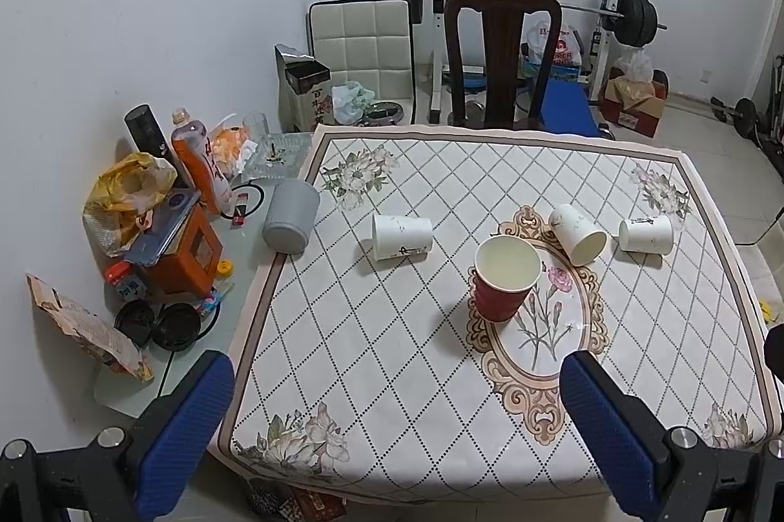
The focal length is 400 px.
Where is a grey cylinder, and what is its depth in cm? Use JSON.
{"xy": [291, 222], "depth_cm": 62.7}
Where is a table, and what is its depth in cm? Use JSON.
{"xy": [391, 368], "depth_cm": 52.7}
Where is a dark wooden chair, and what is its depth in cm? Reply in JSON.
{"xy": [501, 51], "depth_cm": 130.0}
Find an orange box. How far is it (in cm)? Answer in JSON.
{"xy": [185, 251], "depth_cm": 55.8}
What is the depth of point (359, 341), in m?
0.557
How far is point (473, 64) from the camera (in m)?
2.461
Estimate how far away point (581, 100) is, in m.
1.881
